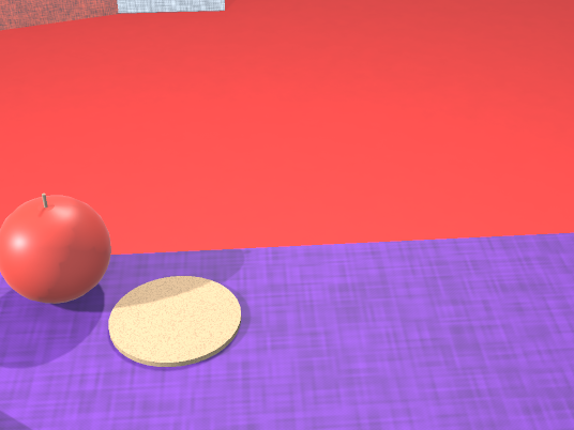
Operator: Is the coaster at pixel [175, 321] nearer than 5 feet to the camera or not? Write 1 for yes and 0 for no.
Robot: 1
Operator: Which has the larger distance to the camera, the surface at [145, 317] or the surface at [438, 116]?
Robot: the surface at [438, 116]
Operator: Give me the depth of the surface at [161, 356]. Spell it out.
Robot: two feet
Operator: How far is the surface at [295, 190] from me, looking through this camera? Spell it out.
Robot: eight feet
